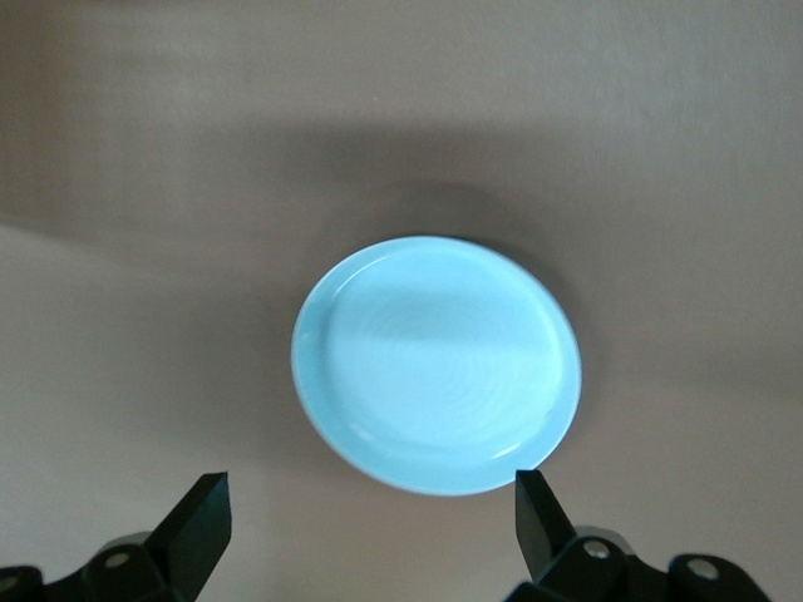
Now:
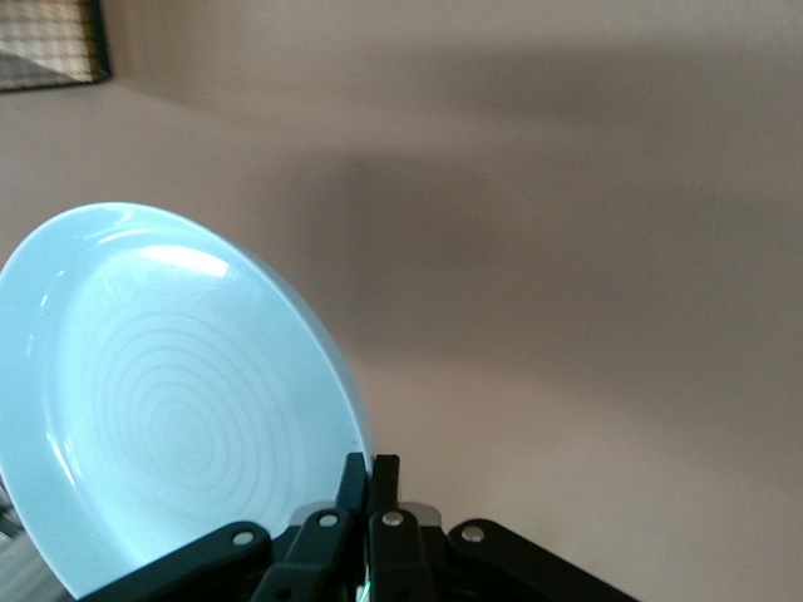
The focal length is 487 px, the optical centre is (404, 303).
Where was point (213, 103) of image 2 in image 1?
[90, 239]
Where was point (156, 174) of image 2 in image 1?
[9, 311]
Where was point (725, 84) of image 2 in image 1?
[616, 250]
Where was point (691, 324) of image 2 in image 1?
[606, 458]
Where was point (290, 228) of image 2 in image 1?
[182, 372]
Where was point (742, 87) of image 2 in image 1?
[629, 253]
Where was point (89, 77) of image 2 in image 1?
out of view
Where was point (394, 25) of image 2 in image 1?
[302, 177]
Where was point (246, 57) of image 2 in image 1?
[133, 195]
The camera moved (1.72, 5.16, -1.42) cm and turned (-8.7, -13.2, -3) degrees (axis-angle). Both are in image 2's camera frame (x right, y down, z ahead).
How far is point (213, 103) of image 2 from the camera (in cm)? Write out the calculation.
Match in image 1: (90, 239)
Lens distortion: small
With the camera's turn undone = (90, 239) rotated by (8.7, 13.2, 3) degrees = (229, 160)
Shift in y = 160 - 103 = 57 px
Pixels from centre = 160 - 303 = -143 px
Depth = (focal length · move down - pixels from centre · move ahead) / shift = (487 · 5.16 - (-143) · (-1.42)) / 57 = (2512.92 - 203.06) / 57 = 2309.86 / 57 = 40.5 cm
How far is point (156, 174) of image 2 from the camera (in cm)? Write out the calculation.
Match in image 1: (9, 311)
Lens distortion: small
With the camera's turn undone = (9, 311) rotated by (8.7, 13.2, 3) degrees = (167, 225)
Shift in y = 225 - 174 = 51 px
Pixels from centre = 225 - 303 = -78 px
Depth = (focal length · move down - pixels from centre · move ahead) / shift = (487 · 5.16 - (-78) · (-1.42)) / 51 = (2512.92 - 110.76) / 51 = 2402.16 / 51 = 47.1 cm
